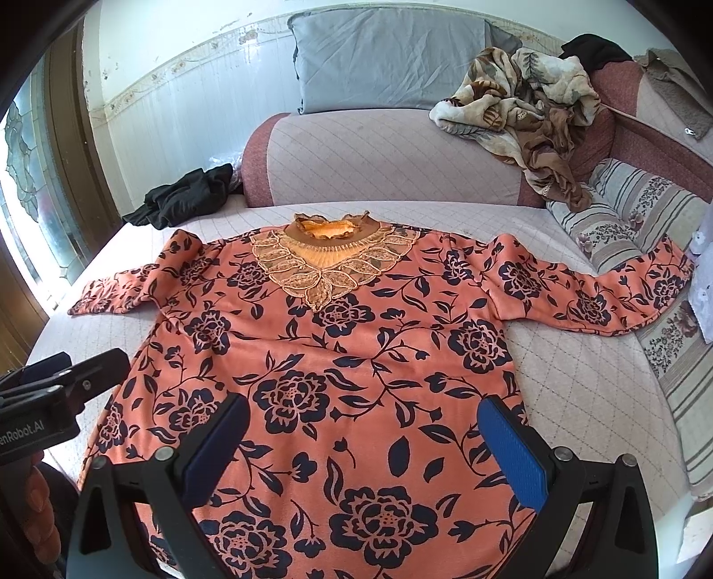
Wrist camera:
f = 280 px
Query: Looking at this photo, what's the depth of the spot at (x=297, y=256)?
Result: 0.402m
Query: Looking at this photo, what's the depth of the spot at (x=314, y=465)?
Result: 0.193m
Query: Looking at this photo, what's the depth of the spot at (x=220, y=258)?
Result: 0.417m
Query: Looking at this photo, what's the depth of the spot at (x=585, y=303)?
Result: 0.309m
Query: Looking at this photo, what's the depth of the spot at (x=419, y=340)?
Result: 0.276m
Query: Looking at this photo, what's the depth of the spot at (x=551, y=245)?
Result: 0.418m
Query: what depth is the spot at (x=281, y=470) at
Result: 0.187m
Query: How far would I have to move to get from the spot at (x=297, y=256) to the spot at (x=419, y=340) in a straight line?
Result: 0.229m
